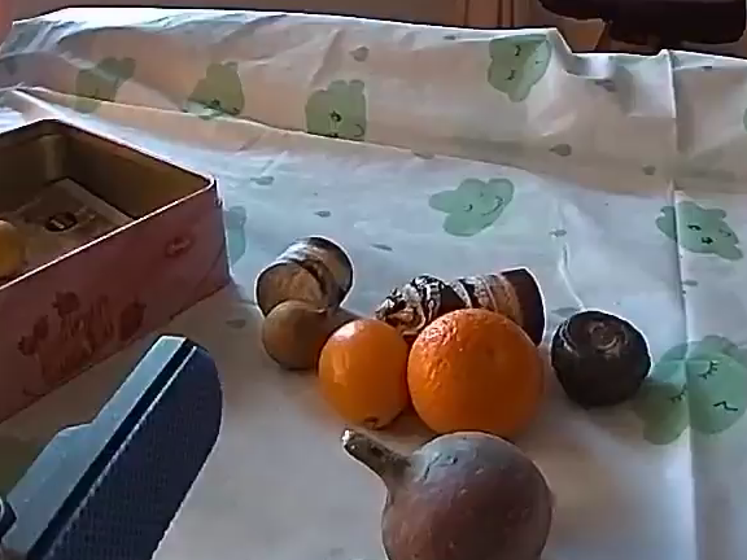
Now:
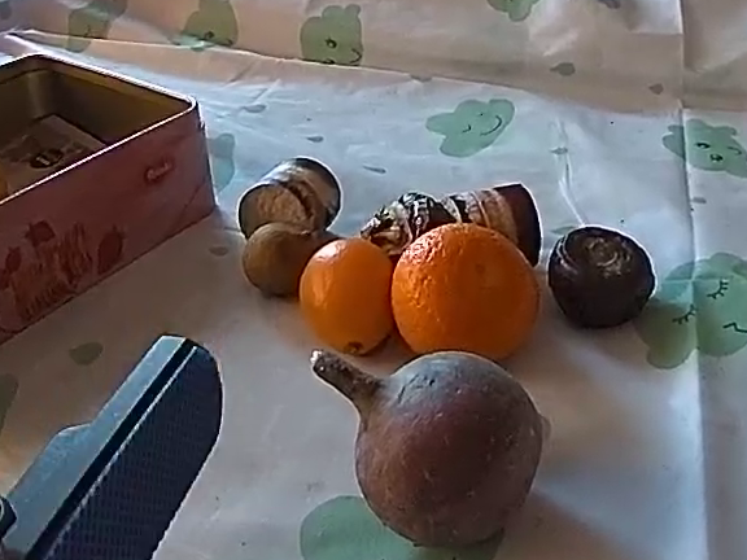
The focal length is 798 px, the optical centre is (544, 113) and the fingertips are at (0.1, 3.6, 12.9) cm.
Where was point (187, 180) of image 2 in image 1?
[205, 255]
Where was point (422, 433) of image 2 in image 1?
[446, 508]
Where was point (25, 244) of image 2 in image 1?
[52, 313]
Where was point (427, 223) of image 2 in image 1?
[439, 307]
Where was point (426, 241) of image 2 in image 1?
[440, 326]
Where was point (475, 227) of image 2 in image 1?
[485, 312]
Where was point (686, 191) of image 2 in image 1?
[679, 273]
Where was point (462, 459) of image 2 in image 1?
[482, 531]
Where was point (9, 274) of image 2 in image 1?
[37, 341]
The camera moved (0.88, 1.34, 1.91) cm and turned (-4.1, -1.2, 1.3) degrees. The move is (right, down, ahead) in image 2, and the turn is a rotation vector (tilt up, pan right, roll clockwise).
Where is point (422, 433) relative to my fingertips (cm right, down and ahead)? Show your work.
Match in image 1: (446, 508)
Lens distortion: large, but it has little effect on this depth
With the camera's turn undone = (446, 508) rotated by (4.1, 1.2, -1.3) degrees = (474, 440)
Parallax in x = 474 - 422 = 52 px
Pixels from centre = 474 - 544 = -70 px
Depth = (focal length · move right - pixels from centre · move ahead) / parallax = (798 · 0.88 - (-70) · 1.91) / 52 = (702.24 - (-133.7)) / 52 = 835.94 / 52 = 16.1 cm
Right of the camera ≈ -2.6 cm
Down from the camera ≈ 6.9 cm
From the fingertips = (right, down, depth) - fingertips = (-2.6, 6.9, 16.1) - (0.1, 3.6, 12.9) = (-2.7, 3.3, 3.2) cm
Between the fingers? no
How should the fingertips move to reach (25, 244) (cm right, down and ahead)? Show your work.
Match in image 1: (52, 313)
Lens distortion: too large to triangulate
Depth ≈ 23.4 cm
Right of the camera ≈ -18.2 cm
Down from the camera ≈ 4.6 cm
From the fingertips = (right, down, depth) - fingertips = (-18.2, 4.6, 23.4) - (0.1, 3.6, 12.9) = (-18.3, 1.0, 10.5) cm
Between the fingers? no
